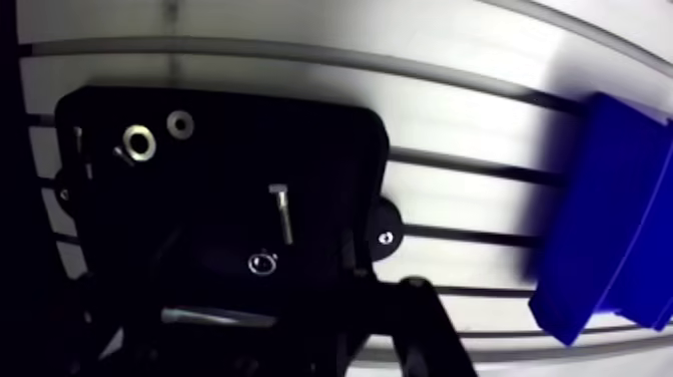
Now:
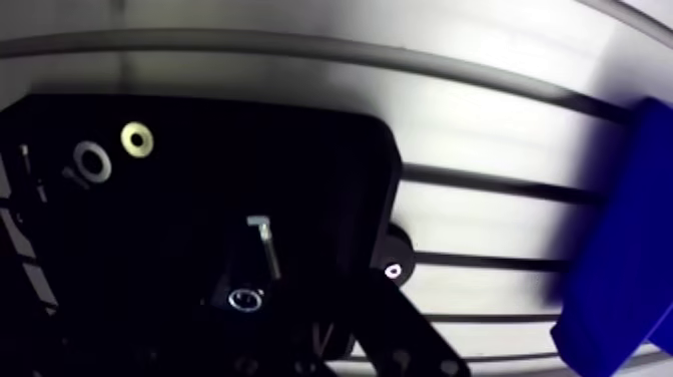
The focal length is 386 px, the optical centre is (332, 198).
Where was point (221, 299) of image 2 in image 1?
[242, 263]
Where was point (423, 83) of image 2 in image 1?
[408, 83]
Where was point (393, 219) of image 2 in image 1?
[383, 193]
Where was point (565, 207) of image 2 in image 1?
[533, 187]
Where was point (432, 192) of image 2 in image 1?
[417, 171]
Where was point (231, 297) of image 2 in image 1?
[250, 261]
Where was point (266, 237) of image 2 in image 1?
[283, 204]
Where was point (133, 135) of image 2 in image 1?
[177, 121]
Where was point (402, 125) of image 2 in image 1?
[391, 116]
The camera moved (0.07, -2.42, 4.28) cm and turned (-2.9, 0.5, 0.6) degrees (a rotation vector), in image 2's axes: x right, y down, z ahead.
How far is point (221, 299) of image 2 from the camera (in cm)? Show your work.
Same point in image 1: (242, 263)
Lens distortion: small
With the camera's turn undone = (242, 263) rotated by (2.9, -0.5, -0.6) degrees = (240, 244)
Disparity in y = 244 - 299 = -55 px
Pixels from centre = 244 - 198 = 46 px
Depth = (focal length * move down - pixels from centre * move ahead) / disparity = (386 * (-2.42) - 46 * 4.28) / (-55) = (-934.12 - 196.88) / (-55) = -1131 / (-55) = 20.6 cm
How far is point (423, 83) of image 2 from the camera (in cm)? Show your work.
Same point in image 1: (408, 83)
Lens distortion: small
With the camera's turn undone = (408, 83) rotated by (2.9, -0.5, -0.6) degrees = (404, 61)
Disparity in y = 61 - 83 = -22 px
Pixels from centre = 61 - 198 = -137 px
Depth = (focal length * move down - pixels from centre * move ahead) / disparity = (386 * (-2.42) - (-137) * 4.28) / (-22) = (-934.12 - (-586.36)) / (-22) = -347.76 / (-22) = 15.8 cm
